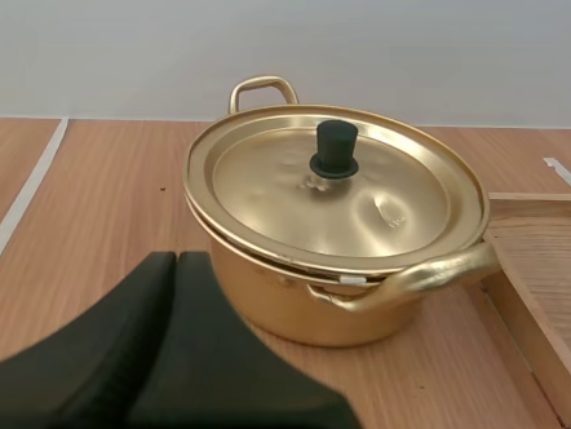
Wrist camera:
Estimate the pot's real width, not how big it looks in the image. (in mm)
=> I'd estimate 156 mm.
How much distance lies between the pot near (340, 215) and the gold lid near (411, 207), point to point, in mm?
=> That's roughly 41 mm.
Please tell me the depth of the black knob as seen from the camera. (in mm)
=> Roughly 271 mm from the viewpoint.
